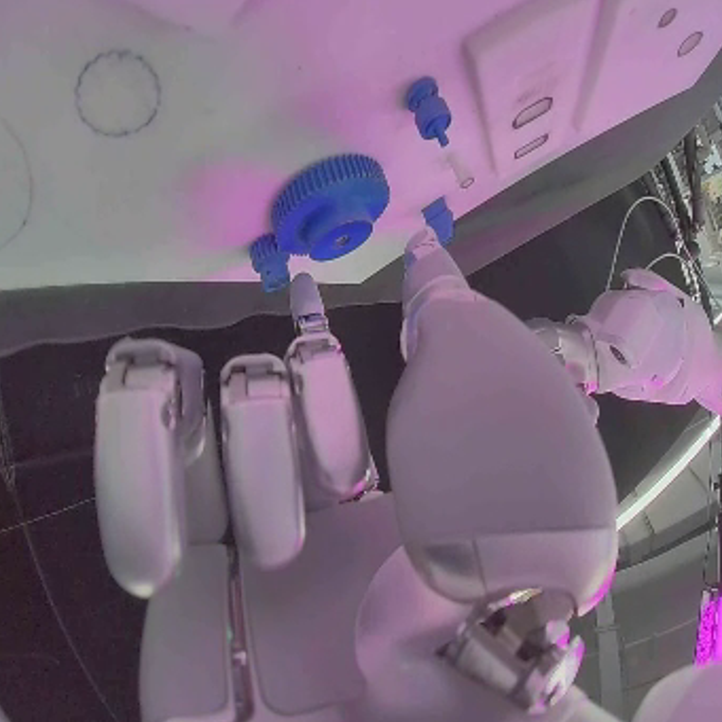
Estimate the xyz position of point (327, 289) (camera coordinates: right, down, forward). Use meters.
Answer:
(-0.034, -0.057, 0.279)

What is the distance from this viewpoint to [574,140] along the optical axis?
0.514 feet

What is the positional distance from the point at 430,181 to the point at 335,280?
0.424 ft

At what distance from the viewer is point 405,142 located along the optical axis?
0.392ft

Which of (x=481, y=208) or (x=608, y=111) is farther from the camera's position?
(x=481, y=208)

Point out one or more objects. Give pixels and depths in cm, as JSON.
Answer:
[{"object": "gear", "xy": [329, 208], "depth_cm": 12.1}]

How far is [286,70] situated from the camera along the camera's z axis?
0.212ft

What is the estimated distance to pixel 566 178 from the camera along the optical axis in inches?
9.43

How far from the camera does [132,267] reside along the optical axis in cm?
11.2

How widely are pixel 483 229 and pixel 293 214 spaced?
28.0 cm

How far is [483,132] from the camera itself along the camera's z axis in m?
0.124

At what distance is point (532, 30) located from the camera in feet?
0.201

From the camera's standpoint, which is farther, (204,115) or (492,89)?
(492,89)

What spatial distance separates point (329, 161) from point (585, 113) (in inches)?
6.45

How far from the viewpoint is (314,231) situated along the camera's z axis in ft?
0.413

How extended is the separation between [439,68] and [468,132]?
0.052m

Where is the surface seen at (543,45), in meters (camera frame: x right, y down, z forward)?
(0.069, -0.097, 0.068)

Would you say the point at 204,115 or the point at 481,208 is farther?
the point at 481,208
